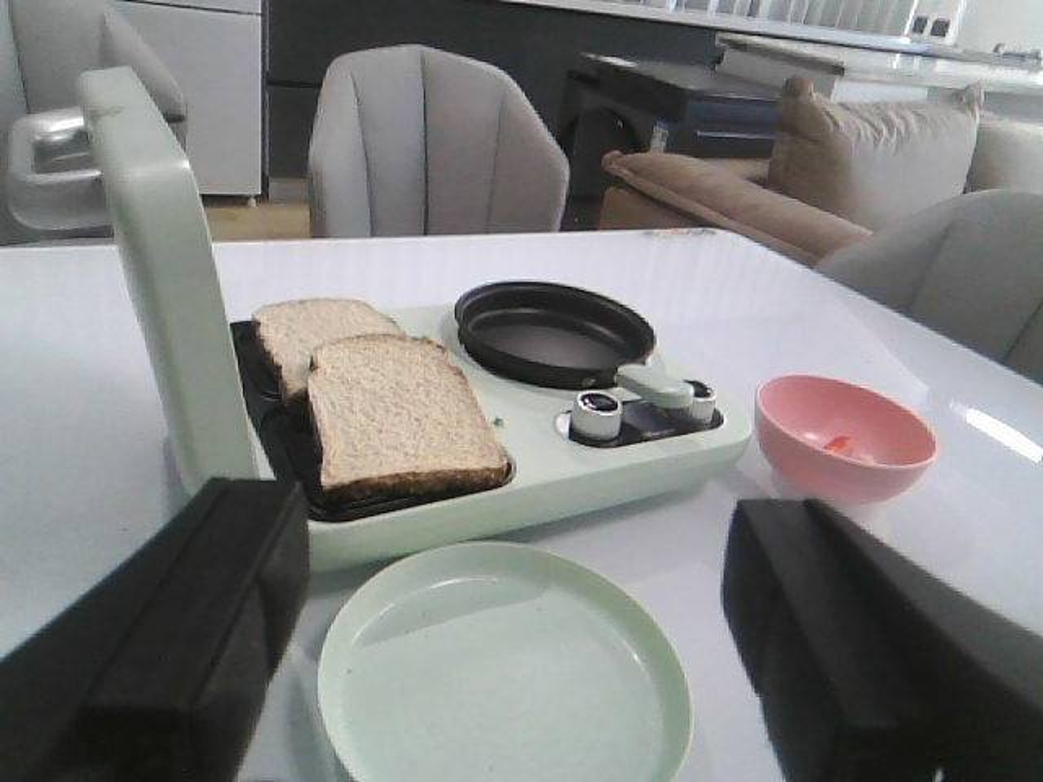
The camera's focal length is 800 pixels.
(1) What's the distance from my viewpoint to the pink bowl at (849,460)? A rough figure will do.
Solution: 55 centimetres.
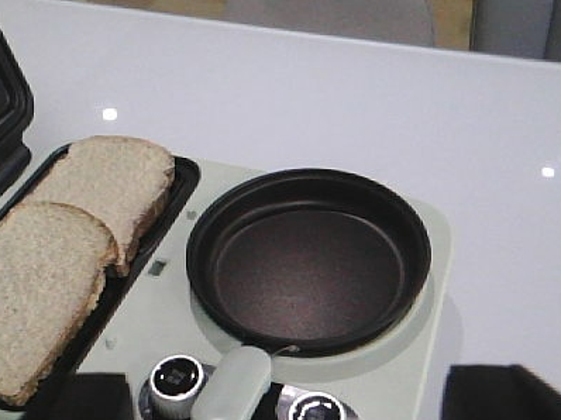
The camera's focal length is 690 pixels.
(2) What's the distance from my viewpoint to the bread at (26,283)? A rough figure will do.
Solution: 46 centimetres.
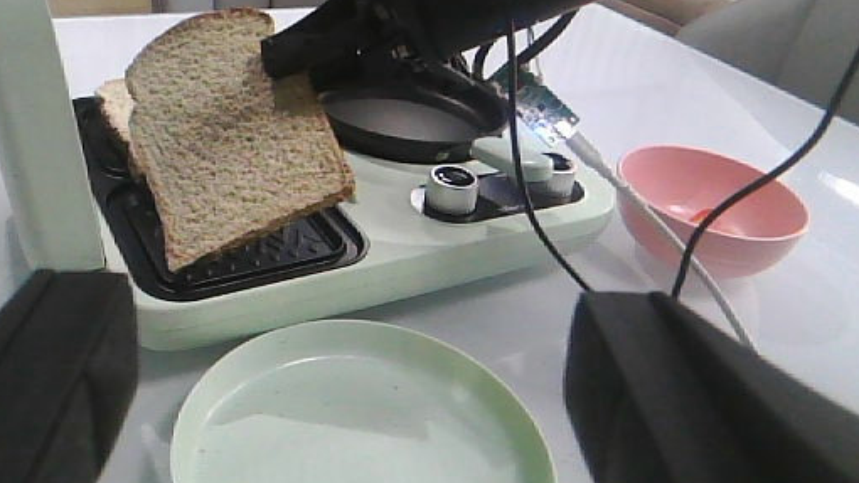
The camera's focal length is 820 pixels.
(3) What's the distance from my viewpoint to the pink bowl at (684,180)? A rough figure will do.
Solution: 66 centimetres.
